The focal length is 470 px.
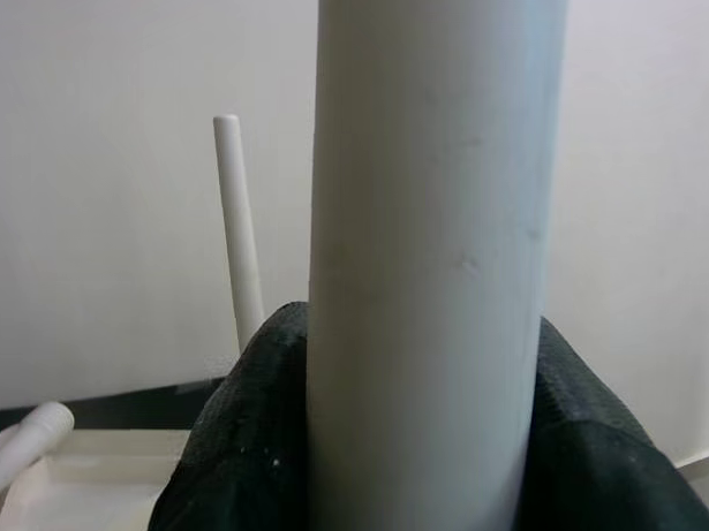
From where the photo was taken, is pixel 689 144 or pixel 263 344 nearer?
pixel 263 344

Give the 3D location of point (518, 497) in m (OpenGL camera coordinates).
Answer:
(0.021, -0.030, -0.061)

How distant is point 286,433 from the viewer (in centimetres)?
6.4

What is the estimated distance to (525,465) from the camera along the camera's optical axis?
6.1cm

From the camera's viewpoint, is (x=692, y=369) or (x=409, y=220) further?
(x=692, y=369)

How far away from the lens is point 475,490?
0.187 feet

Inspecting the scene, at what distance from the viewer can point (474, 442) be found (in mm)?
56

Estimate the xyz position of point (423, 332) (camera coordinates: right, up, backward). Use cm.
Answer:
(0.8, -0.8, -5.5)

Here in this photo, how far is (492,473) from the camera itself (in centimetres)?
5.8

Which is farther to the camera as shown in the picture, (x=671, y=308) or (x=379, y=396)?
(x=671, y=308)

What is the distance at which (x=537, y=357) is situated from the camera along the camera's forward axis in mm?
70

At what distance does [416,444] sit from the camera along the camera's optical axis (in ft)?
0.183

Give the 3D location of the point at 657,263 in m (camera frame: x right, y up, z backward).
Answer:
(0.517, 0.003, -0.791)

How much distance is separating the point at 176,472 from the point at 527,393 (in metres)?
0.047

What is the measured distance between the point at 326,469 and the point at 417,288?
0.094 feet

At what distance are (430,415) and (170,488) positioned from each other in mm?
36

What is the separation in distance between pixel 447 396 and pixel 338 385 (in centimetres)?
1.4

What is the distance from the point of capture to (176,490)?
0.197ft

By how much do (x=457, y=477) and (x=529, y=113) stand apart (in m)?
0.044

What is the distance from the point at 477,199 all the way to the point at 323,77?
0.026 metres

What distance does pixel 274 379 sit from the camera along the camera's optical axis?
0.219 ft
